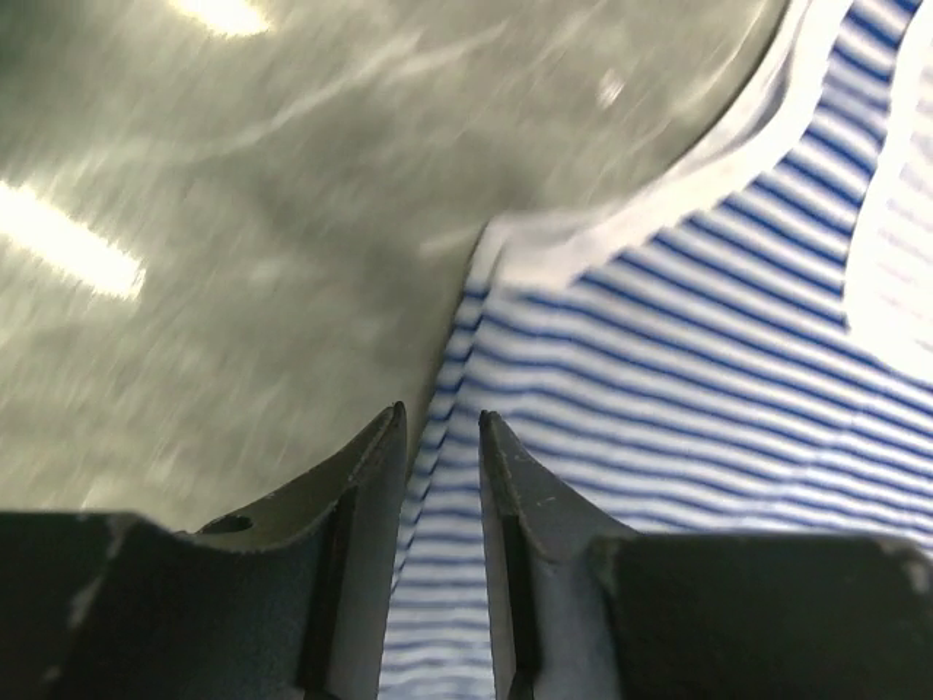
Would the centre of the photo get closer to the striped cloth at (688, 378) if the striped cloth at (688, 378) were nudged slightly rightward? no
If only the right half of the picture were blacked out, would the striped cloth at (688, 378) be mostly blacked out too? yes
